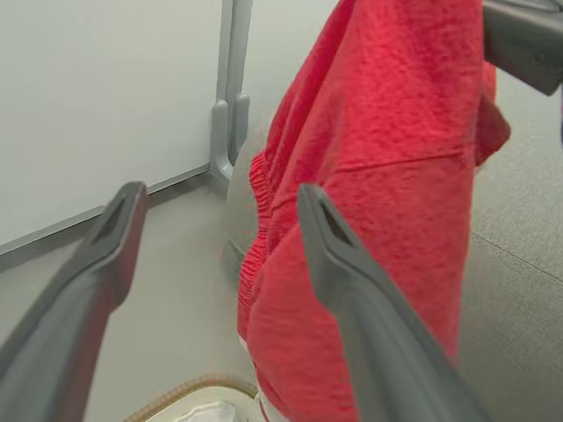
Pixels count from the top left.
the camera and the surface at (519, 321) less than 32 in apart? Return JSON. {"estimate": true}
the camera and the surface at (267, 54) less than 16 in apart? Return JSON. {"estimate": false}
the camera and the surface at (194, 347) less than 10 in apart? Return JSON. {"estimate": false}
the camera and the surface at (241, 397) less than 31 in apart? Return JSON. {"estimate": true}
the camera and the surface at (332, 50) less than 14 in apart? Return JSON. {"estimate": true}
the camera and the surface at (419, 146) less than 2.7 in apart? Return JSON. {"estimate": false}
